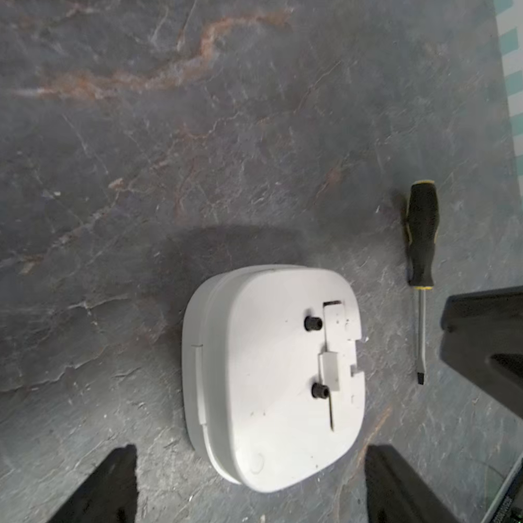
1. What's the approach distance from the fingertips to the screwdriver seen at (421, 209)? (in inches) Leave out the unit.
8.2
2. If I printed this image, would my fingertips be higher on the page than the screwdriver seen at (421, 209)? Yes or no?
no
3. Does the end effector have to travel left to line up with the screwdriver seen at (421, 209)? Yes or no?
no
